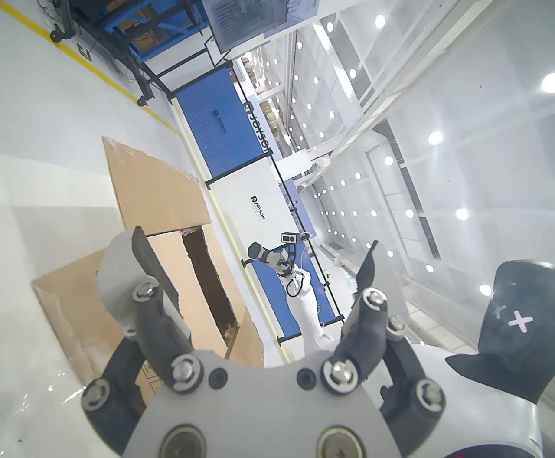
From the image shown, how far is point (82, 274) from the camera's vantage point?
0.781 ft

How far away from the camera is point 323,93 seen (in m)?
5.925

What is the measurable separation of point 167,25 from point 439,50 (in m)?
4.223

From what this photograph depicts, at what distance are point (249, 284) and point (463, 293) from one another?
4.890 metres

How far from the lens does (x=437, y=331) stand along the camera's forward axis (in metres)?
4.746

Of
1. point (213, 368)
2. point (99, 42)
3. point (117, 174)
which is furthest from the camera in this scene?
point (99, 42)

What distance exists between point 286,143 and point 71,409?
7695 mm

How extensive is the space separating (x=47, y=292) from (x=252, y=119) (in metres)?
3.503

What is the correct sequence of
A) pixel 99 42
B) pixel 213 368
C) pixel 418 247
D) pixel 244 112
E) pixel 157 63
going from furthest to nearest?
pixel 418 247 > pixel 244 112 > pixel 157 63 > pixel 99 42 > pixel 213 368

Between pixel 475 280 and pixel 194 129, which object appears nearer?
pixel 194 129

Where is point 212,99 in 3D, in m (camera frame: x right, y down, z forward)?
(-0.826, -2.076, 3.152)

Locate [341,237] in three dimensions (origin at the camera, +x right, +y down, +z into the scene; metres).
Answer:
(2.739, 0.186, 7.488)

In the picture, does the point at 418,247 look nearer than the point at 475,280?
No

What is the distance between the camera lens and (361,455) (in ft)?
0.140

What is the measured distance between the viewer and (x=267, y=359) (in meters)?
2.767

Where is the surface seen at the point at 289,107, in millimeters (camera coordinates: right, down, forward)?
(826, -4298, 7020)

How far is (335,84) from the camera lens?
16.801ft

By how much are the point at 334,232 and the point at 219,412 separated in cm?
783.8

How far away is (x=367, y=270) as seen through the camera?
10.3cm

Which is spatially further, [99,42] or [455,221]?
[455,221]

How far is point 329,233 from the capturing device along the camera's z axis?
749.2 cm

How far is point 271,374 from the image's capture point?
0.061 m

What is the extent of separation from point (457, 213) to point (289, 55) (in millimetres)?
6050
